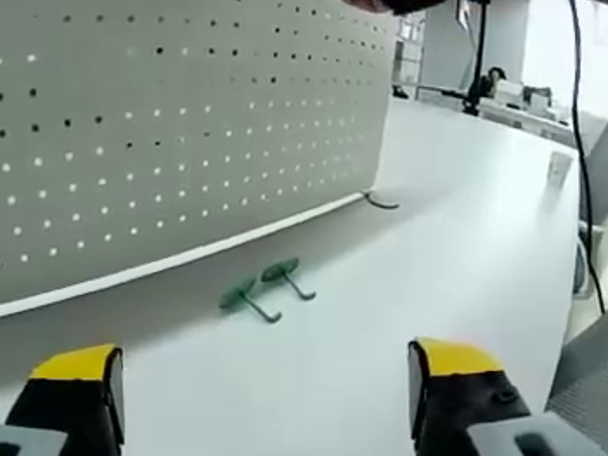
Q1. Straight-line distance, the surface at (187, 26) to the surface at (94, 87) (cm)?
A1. Approximately 9.3 cm.

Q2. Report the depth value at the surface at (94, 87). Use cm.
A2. Approximately 22.3 cm.

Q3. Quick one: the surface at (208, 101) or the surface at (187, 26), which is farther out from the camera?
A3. The surface at (208, 101).

